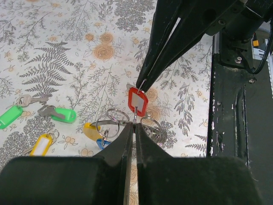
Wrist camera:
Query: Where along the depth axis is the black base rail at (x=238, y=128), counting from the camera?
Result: 0.296 m
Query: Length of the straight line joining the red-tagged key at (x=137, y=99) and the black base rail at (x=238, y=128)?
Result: 0.235 m
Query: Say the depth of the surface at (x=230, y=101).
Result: 0.319 m
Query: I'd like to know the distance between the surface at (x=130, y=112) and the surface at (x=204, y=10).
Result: 0.221 m
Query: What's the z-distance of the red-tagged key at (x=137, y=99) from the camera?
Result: 0.156 m
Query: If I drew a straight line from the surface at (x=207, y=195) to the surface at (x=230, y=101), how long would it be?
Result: 0.335 m
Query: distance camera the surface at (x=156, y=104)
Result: 0.310 m
